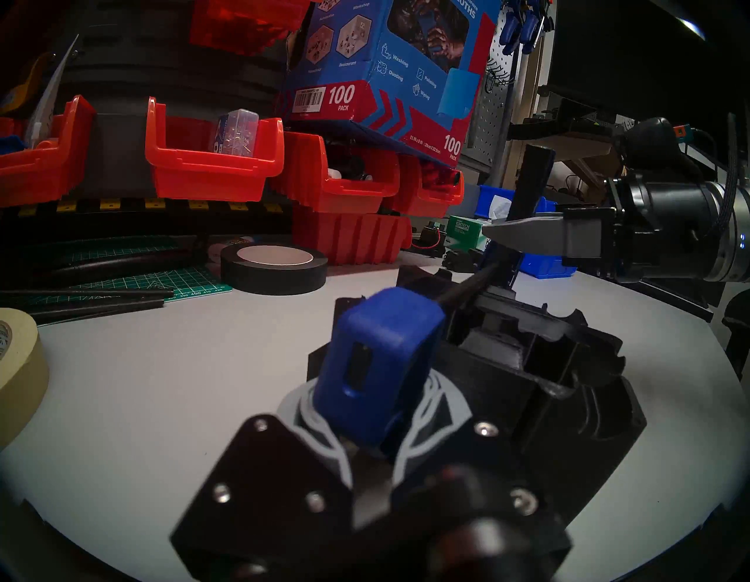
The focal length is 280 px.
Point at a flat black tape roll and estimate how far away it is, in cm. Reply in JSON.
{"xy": [274, 268], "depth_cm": 25.4}
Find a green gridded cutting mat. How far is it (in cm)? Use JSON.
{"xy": [195, 280], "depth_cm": 25.7}
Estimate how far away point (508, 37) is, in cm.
54.2
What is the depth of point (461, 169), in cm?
73.1
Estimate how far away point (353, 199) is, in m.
0.301
